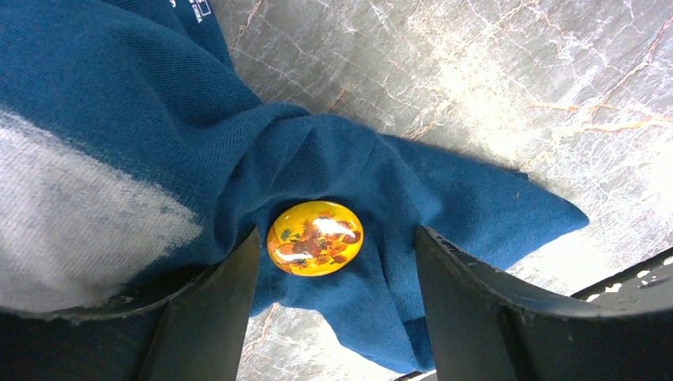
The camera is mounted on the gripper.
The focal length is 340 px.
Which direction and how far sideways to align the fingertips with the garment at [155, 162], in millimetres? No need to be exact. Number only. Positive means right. -38
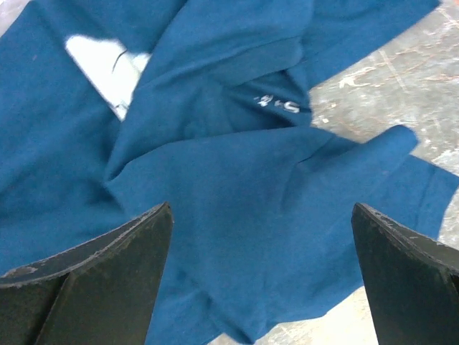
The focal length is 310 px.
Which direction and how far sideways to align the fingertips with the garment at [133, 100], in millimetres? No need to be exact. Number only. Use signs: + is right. -87
